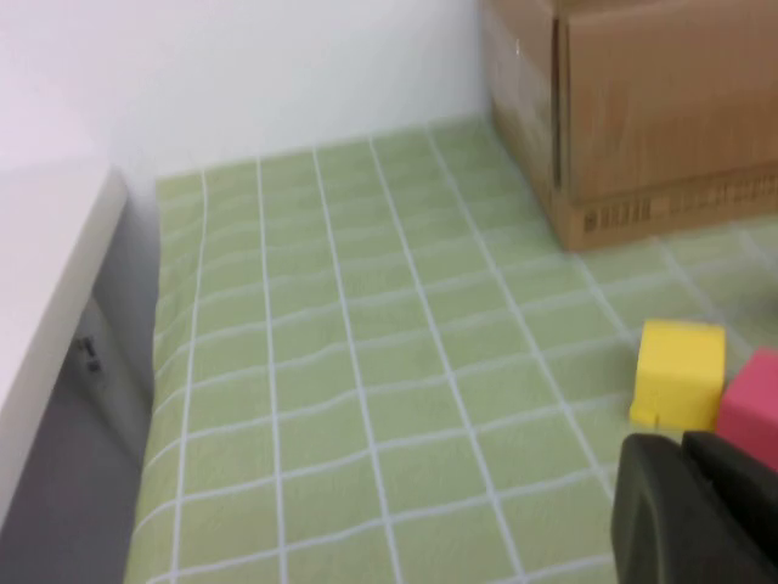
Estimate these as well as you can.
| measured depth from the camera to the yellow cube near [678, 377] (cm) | 32.0 |
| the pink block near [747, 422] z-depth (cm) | 30.3 |
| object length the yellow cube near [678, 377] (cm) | 4.9 |
